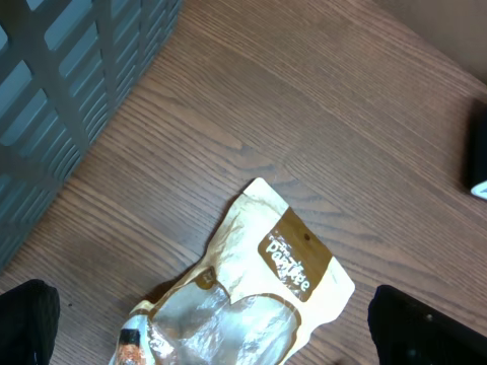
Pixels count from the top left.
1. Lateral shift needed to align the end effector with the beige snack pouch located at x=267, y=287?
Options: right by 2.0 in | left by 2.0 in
right by 2.0 in
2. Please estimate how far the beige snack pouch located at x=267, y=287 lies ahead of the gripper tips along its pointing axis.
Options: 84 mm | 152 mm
152 mm
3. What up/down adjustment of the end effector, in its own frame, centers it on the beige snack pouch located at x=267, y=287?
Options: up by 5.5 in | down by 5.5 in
down by 5.5 in
